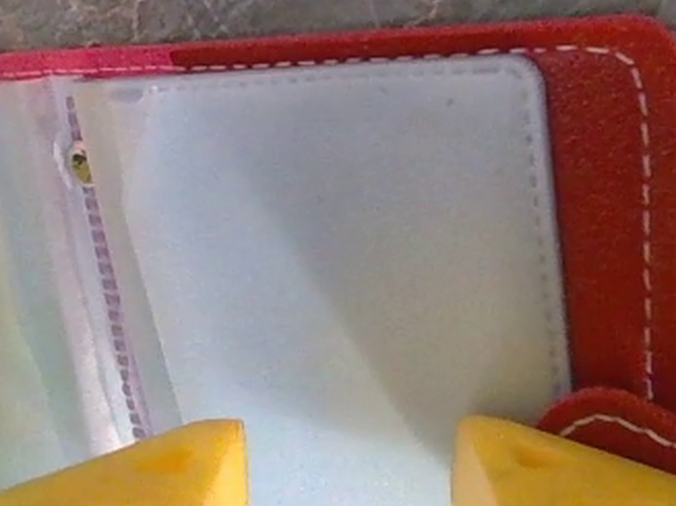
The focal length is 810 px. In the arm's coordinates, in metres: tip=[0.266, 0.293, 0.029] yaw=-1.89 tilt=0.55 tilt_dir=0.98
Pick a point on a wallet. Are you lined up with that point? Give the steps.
Wallet: at (335, 240)
Where the gripper would land: (381, 419)
Offset right in the picture ≈ -0.006 m
Offset up in the picture ≈ 0.022 m
Picture right, in the arm's axes = (cos(yaw), sin(yaw)) = (cos(-1.89), sin(-1.89)) = (-0.314, -0.949)
Picture up, in the arm's axes = (-sin(yaw), cos(yaw)) = (0.949, -0.314)
Move = offset right · picture right + offset up · picture up = -0.006 · (-0.314, -0.949) + 0.022 · (0.949, -0.314) = (0.023, -0.001) m
Target = tip + move = (0.266, 0.293) + (0.023, -0.001) = (0.289, 0.292) m
Distance to move = √(0.023² + (-0.001)²) = 0.023 m
Lined up (within 0.02 m)? 0.023 ≥ 0.02, so no
